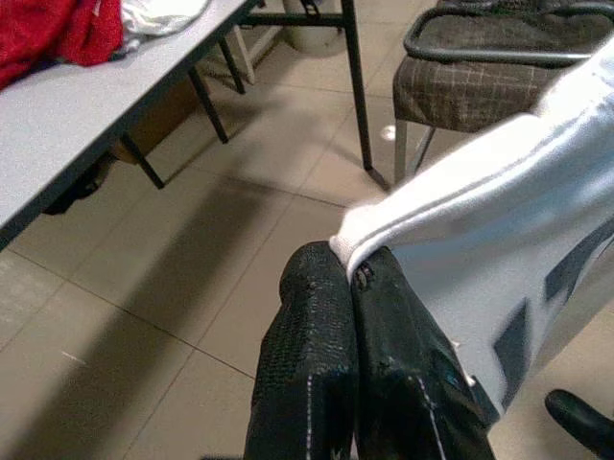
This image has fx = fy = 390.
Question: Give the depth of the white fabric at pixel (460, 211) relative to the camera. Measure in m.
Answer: Around 0.084 m.

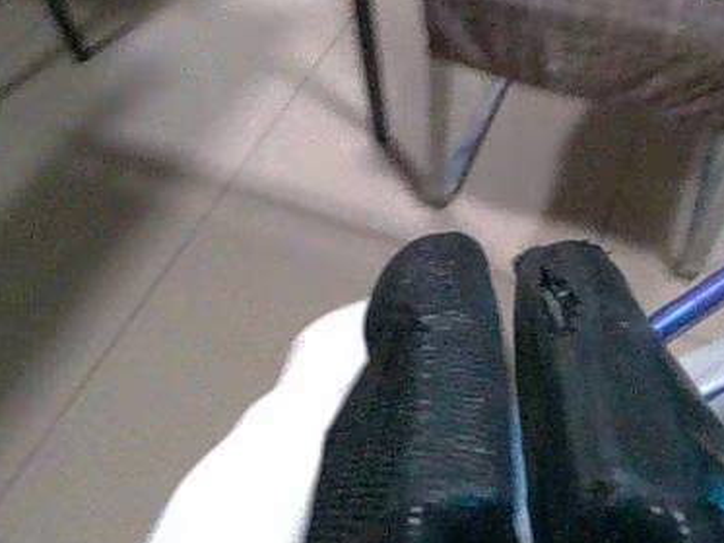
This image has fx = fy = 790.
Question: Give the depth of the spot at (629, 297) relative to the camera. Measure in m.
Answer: Around 0.078 m.

